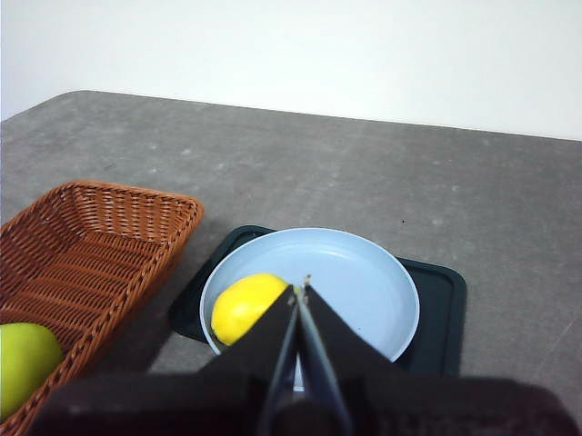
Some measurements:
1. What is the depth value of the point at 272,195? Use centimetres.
56.7 centimetres
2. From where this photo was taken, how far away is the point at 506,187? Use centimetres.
55.8 centimetres
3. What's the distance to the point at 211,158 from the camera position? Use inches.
26.1 inches
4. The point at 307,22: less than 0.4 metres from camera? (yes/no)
no
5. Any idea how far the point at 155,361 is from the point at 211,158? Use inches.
14.6 inches
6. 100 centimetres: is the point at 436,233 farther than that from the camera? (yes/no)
no
